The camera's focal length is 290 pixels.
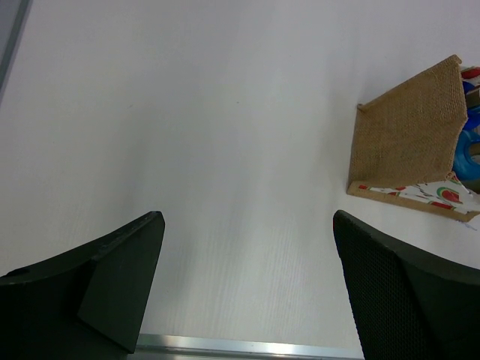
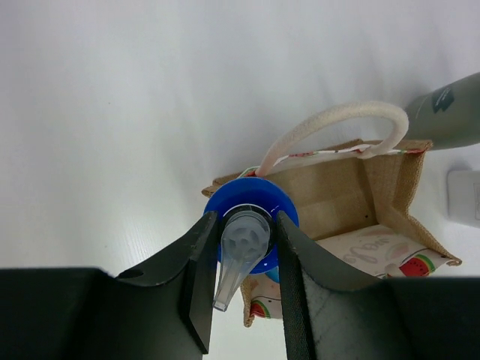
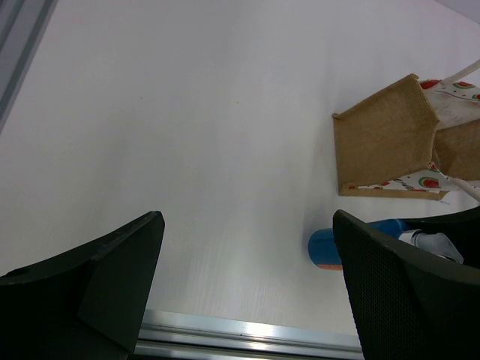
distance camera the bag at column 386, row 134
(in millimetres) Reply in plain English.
Roughly 404 mm.

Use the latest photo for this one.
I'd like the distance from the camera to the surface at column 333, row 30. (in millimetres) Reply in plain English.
Maybe 528 mm.

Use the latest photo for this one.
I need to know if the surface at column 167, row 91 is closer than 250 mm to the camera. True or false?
false

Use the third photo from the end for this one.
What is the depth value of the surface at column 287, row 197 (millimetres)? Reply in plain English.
Looks like 395 mm.

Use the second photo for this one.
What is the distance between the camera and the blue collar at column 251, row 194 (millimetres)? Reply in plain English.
Roughly 156 mm from the viewpoint.

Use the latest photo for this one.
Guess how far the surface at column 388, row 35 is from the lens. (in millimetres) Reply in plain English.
Somewhere near 571 mm.

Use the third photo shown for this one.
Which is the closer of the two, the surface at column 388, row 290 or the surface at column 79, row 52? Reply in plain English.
The surface at column 388, row 290, it seems.

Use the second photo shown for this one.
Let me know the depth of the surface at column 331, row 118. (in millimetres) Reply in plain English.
Roughly 166 mm from the viewpoint.

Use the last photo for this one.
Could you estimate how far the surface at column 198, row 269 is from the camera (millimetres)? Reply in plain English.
Approximately 376 mm.

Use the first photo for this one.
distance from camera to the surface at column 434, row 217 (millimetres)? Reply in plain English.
Depth: 451 mm.

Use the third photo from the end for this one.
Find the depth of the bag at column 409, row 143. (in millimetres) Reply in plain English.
353 mm, roughly.

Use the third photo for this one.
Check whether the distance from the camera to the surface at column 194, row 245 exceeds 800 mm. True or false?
false

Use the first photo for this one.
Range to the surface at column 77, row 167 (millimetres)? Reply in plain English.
Its depth is about 338 mm.

